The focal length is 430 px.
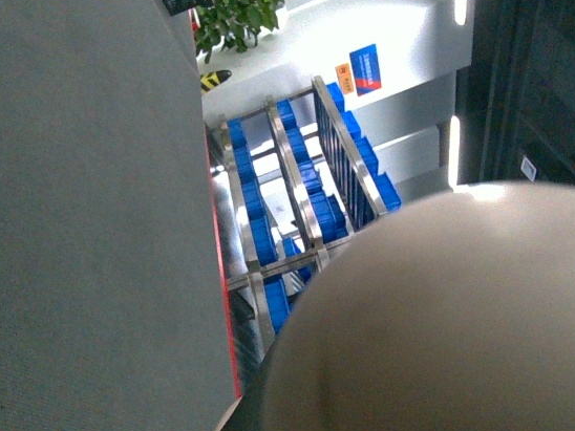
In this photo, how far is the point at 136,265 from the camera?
1.689ft

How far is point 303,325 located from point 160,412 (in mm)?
426

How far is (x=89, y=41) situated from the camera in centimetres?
63.1

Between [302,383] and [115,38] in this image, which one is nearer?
[302,383]

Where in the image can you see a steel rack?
(295, 199)

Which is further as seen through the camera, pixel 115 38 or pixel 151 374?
pixel 115 38

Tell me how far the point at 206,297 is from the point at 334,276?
658mm

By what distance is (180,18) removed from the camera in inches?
56.34

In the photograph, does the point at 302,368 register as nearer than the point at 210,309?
Yes

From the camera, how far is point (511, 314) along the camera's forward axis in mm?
66

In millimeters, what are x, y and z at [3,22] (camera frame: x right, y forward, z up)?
(-288, 435, 197)

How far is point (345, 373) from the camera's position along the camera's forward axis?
0.242 ft

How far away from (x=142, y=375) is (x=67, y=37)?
1.469 feet

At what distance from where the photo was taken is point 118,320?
429 millimetres

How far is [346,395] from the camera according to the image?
72 millimetres

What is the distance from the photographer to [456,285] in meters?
0.071

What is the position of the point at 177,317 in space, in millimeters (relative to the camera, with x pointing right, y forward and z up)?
(-151, 578, -141)

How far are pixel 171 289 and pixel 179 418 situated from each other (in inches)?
7.01
